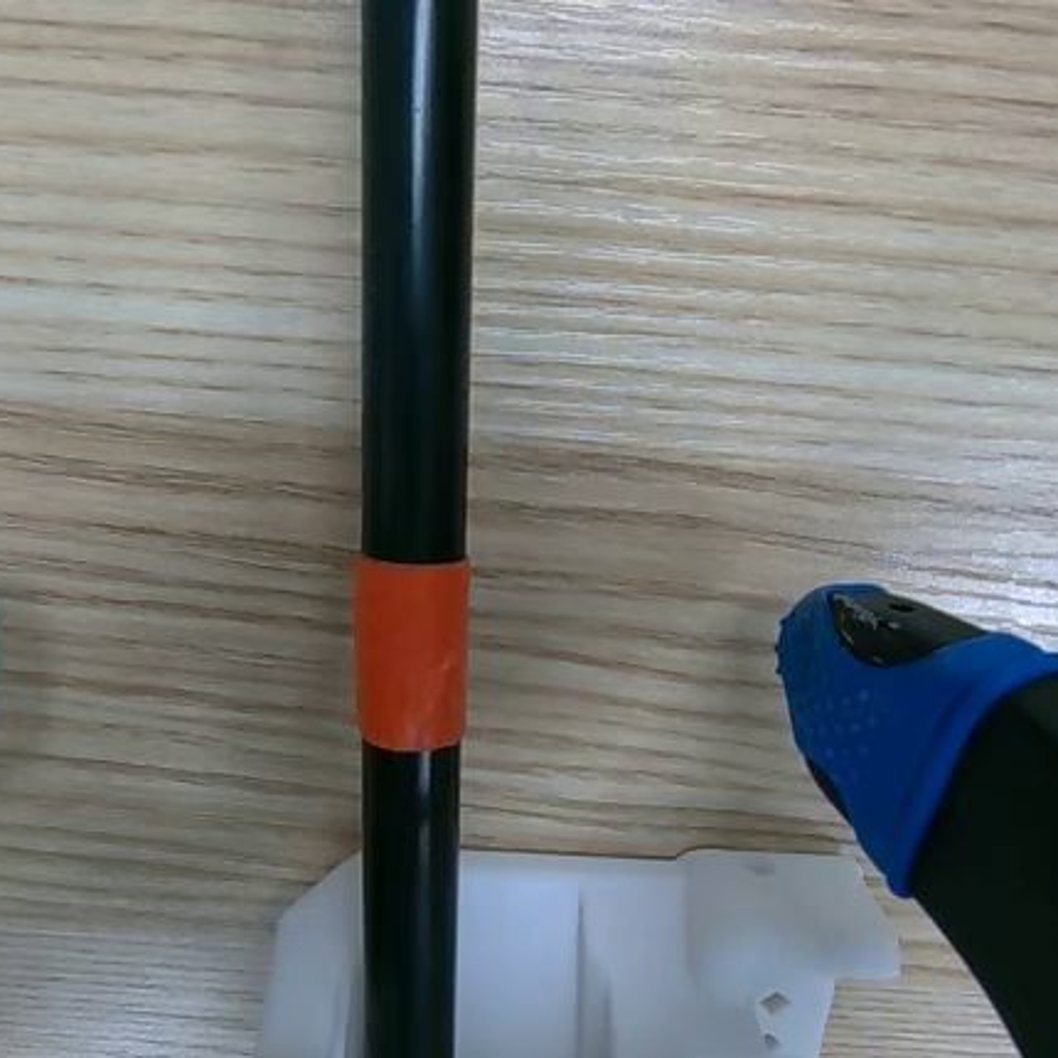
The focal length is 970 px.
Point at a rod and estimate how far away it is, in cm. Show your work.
Position in the image: (417, 370)
Edge pixels: (357, 589), (466, 591)
Apparent span = √((466 − 357)² + (591 − 589)²) = 109 px
Physical span ≈ 1.0 cm
Distance from the camera = focal length × physical span / apparent span = 970 × 1.0 / 109 = 8.9 cm
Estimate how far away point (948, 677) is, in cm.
8.3
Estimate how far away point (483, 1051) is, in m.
0.135
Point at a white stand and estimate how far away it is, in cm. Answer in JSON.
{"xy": [658, 987], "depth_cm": 12.0}
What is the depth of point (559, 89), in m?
0.113
